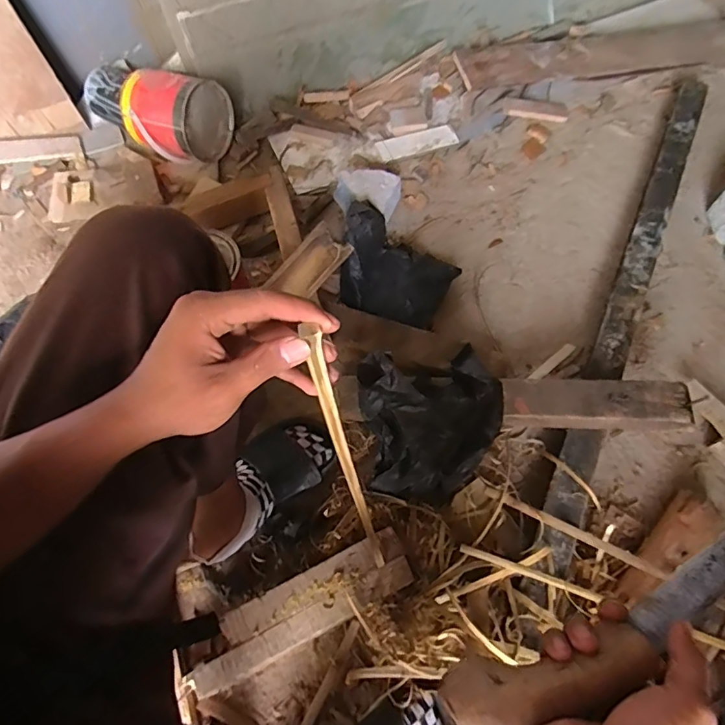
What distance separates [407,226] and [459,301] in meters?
0.200

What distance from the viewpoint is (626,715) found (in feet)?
0.847

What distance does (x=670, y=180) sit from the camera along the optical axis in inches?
37.87

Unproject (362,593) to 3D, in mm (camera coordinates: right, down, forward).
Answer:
(0, 302, 633)

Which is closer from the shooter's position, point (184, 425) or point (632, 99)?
point (184, 425)

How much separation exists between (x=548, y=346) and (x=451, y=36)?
0.804m

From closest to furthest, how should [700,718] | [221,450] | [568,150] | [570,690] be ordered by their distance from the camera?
[700,718] → [570,690] → [221,450] → [568,150]

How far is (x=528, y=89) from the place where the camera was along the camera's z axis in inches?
43.68

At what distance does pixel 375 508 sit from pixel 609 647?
430 mm

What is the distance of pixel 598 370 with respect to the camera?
79.6 cm

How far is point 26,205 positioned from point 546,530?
3.798 feet

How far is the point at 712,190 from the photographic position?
3.354 ft

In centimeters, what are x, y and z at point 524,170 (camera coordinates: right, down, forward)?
(34.8, -41.1, 104.0)

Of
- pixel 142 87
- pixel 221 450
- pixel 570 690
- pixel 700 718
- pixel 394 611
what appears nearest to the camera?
pixel 700 718

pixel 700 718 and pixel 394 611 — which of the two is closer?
pixel 700 718

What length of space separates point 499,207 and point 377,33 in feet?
1.615

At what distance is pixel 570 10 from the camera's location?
119.5cm

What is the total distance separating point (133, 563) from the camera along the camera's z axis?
0.407 meters

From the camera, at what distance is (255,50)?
1.032m

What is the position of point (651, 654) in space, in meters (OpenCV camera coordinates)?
(0.178, 0.180, 0.298)

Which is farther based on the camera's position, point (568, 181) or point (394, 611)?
point (568, 181)

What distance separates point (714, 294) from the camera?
89.3 cm

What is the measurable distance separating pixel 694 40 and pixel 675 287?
0.710m
